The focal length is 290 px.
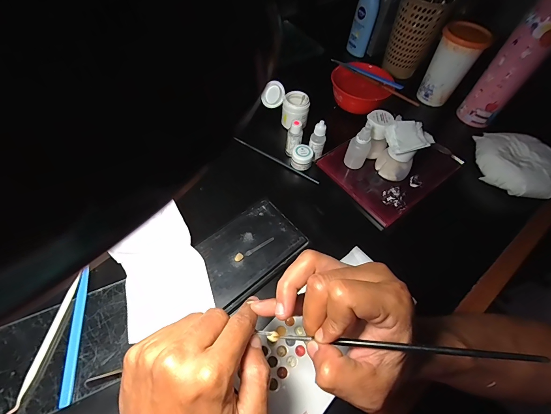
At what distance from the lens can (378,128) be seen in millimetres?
413

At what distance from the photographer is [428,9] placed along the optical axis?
48.8 centimetres

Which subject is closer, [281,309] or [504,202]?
[281,309]

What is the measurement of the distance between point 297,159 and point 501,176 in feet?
1.00

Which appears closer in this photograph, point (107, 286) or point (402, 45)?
point (107, 286)

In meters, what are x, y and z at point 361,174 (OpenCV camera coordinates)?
(0.134, -0.051, 0.448)

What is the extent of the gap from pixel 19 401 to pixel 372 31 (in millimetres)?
775

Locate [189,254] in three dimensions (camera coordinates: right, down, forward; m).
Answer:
(-0.101, 0.056, 0.337)

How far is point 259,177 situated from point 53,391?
0.33 meters

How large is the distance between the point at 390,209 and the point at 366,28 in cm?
41.0

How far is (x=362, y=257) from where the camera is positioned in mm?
363

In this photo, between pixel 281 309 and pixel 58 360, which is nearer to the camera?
pixel 281 309

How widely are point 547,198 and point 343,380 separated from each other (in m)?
0.46

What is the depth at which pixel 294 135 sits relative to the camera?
17.08 inches

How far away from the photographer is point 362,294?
18.1 cm

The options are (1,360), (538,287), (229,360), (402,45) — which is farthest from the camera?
(538,287)

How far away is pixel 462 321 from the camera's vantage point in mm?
276

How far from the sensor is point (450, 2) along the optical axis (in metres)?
0.51

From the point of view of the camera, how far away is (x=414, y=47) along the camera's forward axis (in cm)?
54.9

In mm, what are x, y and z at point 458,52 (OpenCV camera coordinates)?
(297, -251, 469)

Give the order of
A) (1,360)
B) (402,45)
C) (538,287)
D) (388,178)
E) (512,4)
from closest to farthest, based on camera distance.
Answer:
(1,360), (388,178), (402,45), (512,4), (538,287)

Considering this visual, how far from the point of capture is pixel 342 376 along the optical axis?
179 millimetres

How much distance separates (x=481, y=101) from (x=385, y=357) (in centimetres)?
50.2
